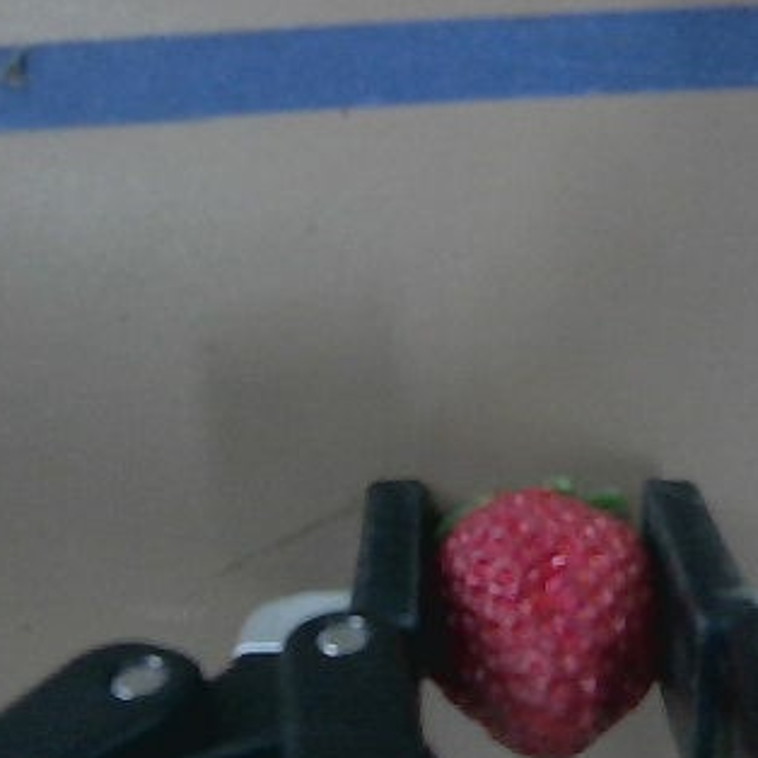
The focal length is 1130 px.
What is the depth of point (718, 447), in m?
0.152
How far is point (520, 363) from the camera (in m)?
0.147
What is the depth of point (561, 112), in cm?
13.8
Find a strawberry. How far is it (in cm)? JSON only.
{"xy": [549, 655], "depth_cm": 13.1}
